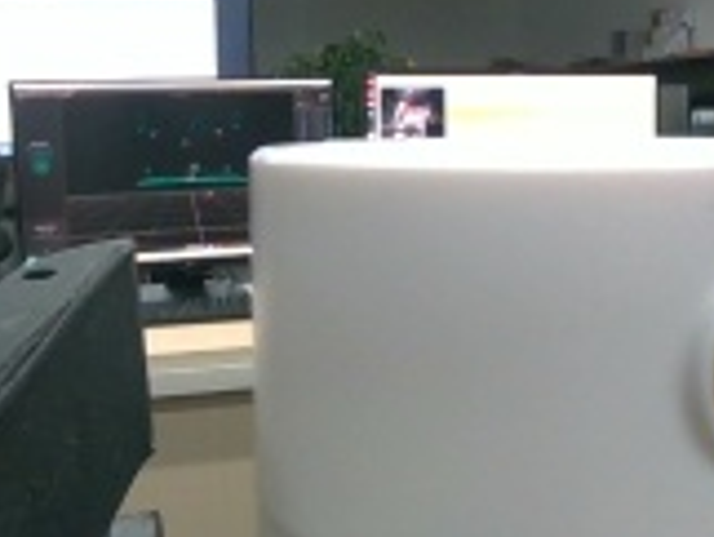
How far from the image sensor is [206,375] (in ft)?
4.284

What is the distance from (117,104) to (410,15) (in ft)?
16.449

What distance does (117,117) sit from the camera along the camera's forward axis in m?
1.619

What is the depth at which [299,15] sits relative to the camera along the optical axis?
615.8 cm

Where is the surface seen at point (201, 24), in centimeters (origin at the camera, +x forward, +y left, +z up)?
(406.4, 64.4, 102.6)

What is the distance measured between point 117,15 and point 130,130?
2496mm

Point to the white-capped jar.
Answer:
(561, 446)

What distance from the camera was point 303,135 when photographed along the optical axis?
1699 millimetres

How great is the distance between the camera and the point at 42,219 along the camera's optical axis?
63.07 inches

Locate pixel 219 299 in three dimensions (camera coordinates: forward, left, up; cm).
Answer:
(159.4, 21.9, -4.9)

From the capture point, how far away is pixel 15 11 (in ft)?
12.502

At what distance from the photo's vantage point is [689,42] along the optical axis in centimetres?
536.3

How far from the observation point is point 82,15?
12.711 ft
